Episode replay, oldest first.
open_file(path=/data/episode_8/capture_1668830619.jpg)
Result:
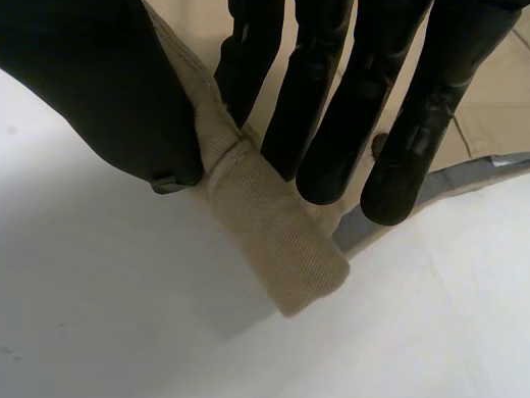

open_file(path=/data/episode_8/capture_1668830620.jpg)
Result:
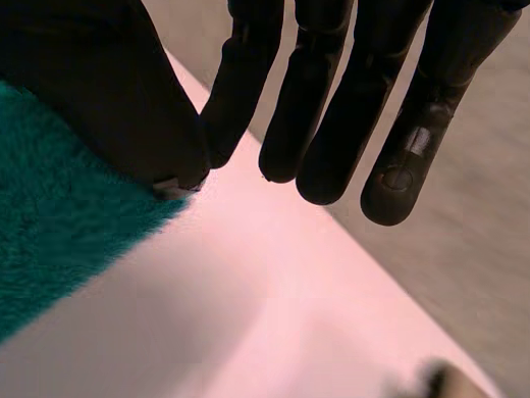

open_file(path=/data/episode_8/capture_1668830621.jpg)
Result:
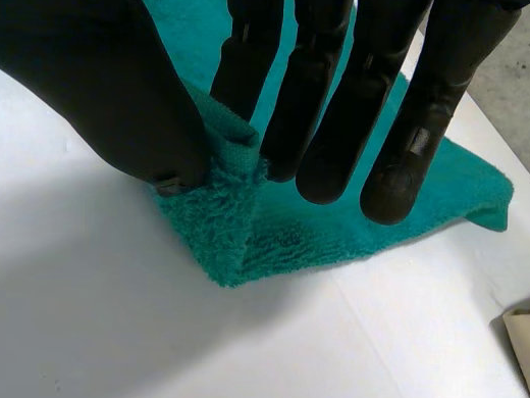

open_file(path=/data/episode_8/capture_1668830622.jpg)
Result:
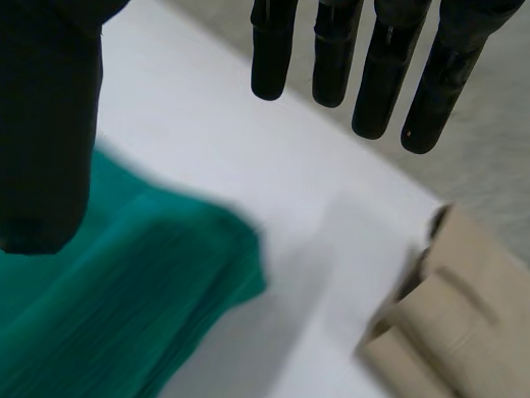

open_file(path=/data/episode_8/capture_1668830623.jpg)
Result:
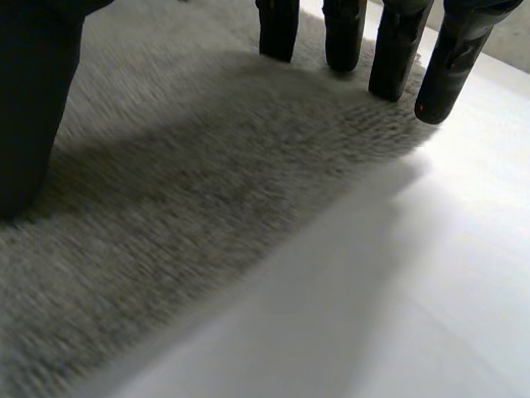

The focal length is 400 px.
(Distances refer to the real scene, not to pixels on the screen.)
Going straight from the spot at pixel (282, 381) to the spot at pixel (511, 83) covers 498 millimetres.
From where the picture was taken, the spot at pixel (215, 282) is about 132 millimetres away.
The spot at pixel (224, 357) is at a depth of 113 millimetres.
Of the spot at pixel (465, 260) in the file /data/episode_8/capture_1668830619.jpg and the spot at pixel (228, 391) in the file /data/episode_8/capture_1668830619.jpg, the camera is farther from the spot at pixel (465, 260) in the file /data/episode_8/capture_1668830619.jpg.
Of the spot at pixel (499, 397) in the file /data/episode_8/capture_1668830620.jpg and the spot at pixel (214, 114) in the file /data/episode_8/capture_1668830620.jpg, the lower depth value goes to the spot at pixel (214, 114) in the file /data/episode_8/capture_1668830620.jpg.
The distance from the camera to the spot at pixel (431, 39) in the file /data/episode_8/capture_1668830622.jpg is 538 millimetres.
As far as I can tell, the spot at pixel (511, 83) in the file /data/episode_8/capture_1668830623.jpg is 474 millimetres from the camera.
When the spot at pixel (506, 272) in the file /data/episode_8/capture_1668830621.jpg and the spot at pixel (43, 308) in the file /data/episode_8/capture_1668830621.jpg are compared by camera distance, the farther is the spot at pixel (506, 272) in the file /data/episode_8/capture_1668830621.jpg.
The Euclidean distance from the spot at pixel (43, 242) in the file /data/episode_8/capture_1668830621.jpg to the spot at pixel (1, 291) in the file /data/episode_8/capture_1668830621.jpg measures 21 millimetres.
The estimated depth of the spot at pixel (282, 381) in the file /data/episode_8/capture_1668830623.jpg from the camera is 111 millimetres.
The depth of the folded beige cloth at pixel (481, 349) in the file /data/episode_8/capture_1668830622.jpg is 218 millimetres.
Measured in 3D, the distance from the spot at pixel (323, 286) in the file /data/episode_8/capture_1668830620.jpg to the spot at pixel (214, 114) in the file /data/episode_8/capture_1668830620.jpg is 288 millimetres.
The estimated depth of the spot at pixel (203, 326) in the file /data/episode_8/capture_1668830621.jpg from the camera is 152 millimetres.
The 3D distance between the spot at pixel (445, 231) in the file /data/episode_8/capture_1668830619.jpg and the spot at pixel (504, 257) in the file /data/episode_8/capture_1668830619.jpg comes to 53 millimetres.
